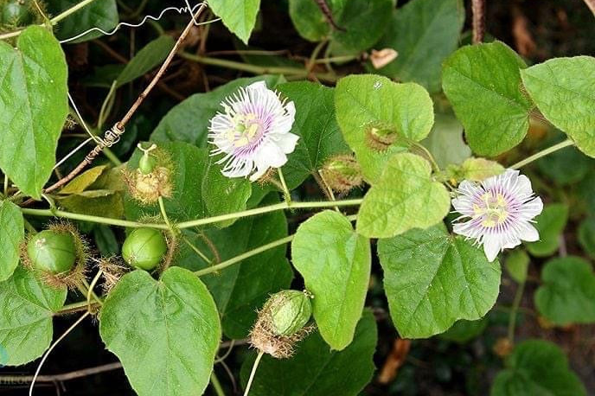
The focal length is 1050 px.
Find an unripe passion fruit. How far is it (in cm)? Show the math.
Position in the image: (52, 252)
Edges: (28, 246), (75, 256)
Apparent size = √((75 − 28)² + (256 − 246)²) = 48 px
Real size ≈ 2.2 cm
Distance = focal length × real size / apparent size = 1050 × 2.2 / 48 = 48.1 cm
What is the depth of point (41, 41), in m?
0.458
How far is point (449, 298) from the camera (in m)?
0.495
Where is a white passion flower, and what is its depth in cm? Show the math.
Position in the image: (252, 131)
Edges: (233, 176), (271, 91)
Apparent size = √((271 − 233)² + (176 − 91)²) = 93 px
Real size ≈ 4.2 cm
Distance = focal length × real size / apparent size = 1050 × 4.2 / 93 = 47.4 cm
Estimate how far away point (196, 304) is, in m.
0.478
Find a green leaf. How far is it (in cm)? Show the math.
Position in the image: (21, 105)
Edges: (19, 36), (24, 192)
Apparent size = √((24 − 19)² + (192 − 36)²) = 156 px
Real size ≈ 6.7 cm
Distance = focal length × real size / apparent size = 1050 × 6.7 / 156 = 45.1 cm
